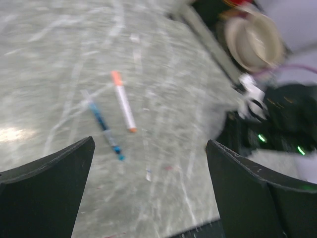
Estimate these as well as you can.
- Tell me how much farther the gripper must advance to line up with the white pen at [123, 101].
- 7.2 inches
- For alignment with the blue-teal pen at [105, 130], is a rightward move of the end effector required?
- No
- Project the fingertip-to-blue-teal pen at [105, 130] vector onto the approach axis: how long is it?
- 4.9 inches
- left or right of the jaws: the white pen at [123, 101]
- Left
